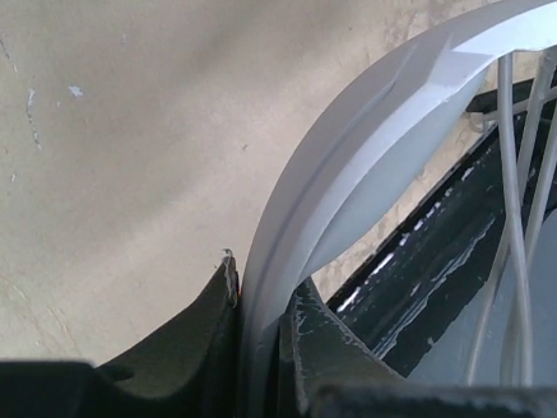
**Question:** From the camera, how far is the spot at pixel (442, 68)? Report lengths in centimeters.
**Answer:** 10.1cm.

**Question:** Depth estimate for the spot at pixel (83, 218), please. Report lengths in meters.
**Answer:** 0.303m.

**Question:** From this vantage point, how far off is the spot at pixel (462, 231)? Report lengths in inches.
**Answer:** 19.0in.

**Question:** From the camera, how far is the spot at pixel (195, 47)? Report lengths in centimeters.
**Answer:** 31.4cm.

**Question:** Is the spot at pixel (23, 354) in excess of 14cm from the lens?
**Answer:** Yes.

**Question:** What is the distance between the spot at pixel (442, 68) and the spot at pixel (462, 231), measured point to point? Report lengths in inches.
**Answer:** 16.0in.

